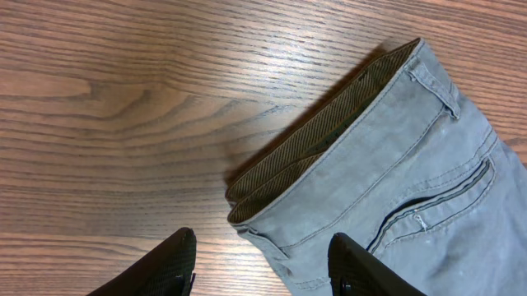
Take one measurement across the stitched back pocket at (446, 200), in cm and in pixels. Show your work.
True span: about 12.9 cm
Edge pixels: (369, 243), (493, 176)
Span in the image = sqrt((493 - 369)^2 + (243 - 176)^2) = 141 px
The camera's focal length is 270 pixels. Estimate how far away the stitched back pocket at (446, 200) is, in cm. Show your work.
Distance = focal length * true span / span in the image = 270 * 12.9 / 141 = 24.7 cm
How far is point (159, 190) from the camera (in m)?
0.211
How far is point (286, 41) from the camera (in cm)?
19.3
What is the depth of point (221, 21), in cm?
18.3
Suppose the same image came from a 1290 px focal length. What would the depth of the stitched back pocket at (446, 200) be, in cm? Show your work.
Distance = focal length * true span / span in the image = 1290 * 12.9 / 141 = 118.0 cm
